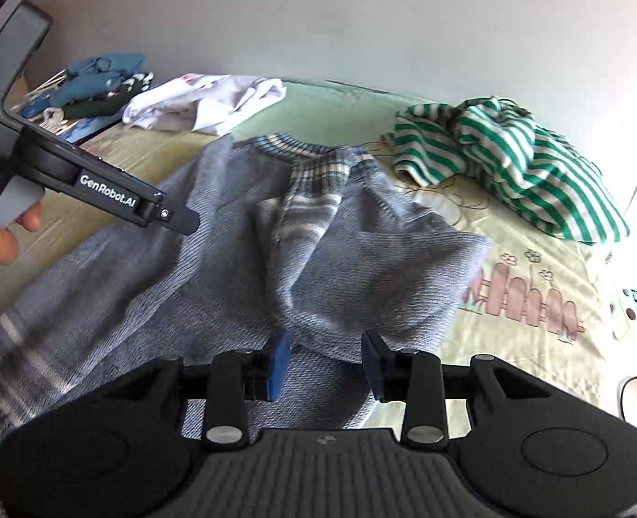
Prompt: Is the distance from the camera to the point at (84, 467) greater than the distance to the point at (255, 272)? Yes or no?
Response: No

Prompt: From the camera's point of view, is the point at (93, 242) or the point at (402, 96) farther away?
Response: point at (402, 96)

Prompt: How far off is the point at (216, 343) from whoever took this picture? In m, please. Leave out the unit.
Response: 0.218

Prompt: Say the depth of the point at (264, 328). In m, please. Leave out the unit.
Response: 0.228

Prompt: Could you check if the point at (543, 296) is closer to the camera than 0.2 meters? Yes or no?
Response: No

